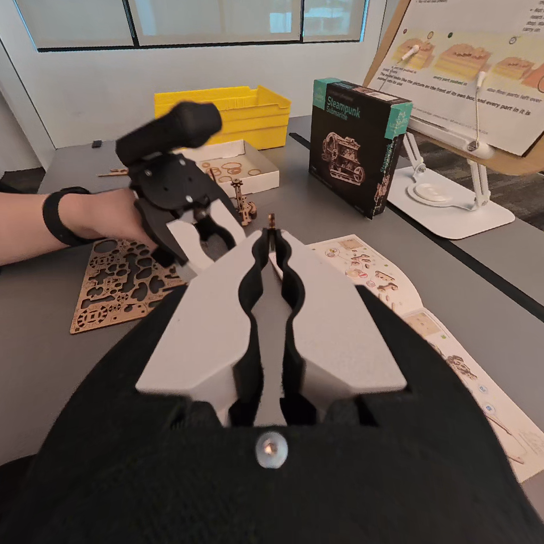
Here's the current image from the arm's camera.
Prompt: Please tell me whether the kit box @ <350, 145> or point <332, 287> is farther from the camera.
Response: the kit box @ <350, 145>

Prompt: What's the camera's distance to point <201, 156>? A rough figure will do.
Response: approximately 612 millimetres

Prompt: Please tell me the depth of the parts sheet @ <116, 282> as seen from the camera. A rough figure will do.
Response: approximately 357 millimetres

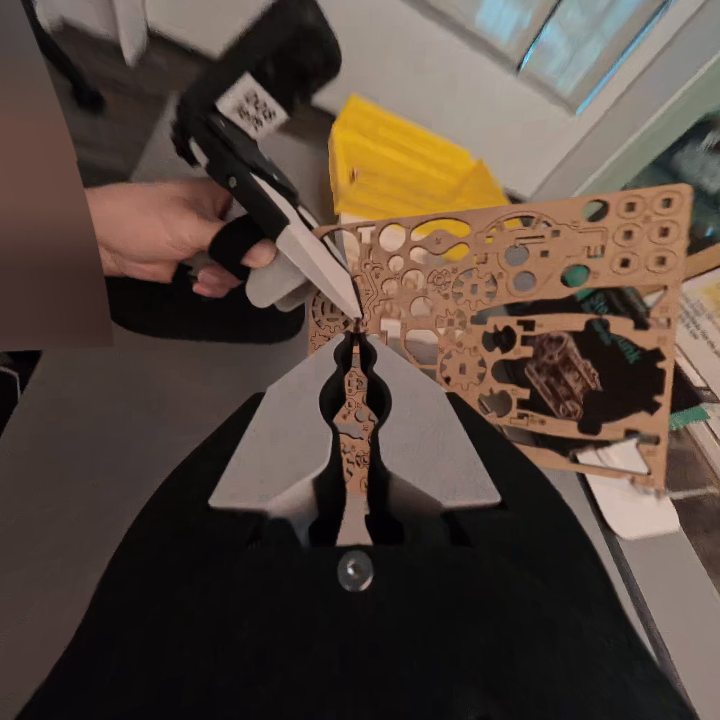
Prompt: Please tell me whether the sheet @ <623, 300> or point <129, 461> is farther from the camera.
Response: the sheet @ <623, 300>

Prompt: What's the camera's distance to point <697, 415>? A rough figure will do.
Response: approximately 266 millimetres

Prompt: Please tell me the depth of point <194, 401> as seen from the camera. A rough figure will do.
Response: approximately 265 millimetres

